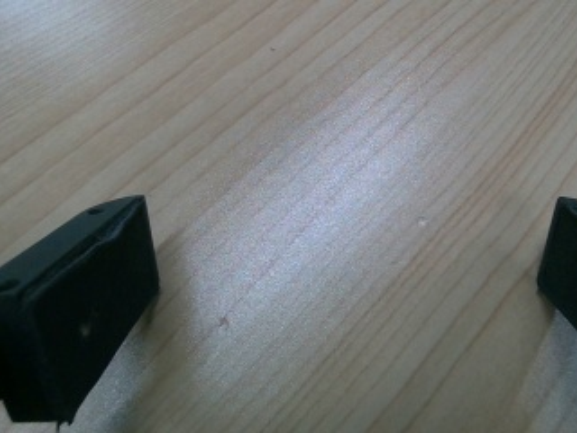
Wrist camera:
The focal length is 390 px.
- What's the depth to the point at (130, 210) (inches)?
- Close to 3.1 inches.
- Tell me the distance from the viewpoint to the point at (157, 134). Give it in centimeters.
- I'd estimate 11.6 centimeters.
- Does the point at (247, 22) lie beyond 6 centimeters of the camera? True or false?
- true
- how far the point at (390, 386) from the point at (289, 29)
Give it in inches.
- Roughly 4.3 inches.
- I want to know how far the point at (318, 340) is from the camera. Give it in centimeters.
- Somewhere near 9.1 centimeters.
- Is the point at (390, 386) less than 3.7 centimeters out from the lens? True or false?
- false
